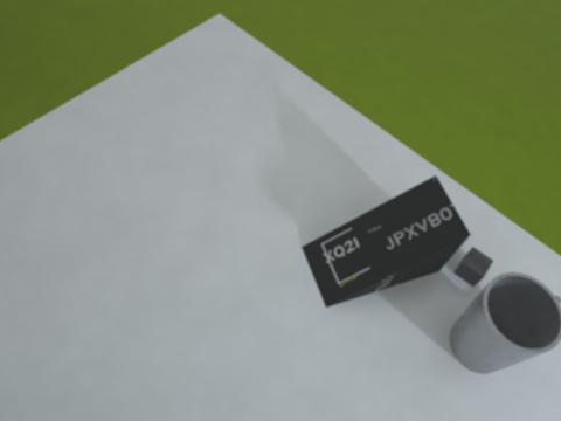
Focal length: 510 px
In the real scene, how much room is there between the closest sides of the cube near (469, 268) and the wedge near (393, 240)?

Approximately 1.9 cm.

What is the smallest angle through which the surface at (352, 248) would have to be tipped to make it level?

Approximately 32 deg.

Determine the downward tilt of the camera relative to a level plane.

Approximately 58 deg.

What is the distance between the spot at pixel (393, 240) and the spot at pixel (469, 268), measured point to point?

Approximately 10.8 cm.

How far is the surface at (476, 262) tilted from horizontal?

Approximately 1 deg.

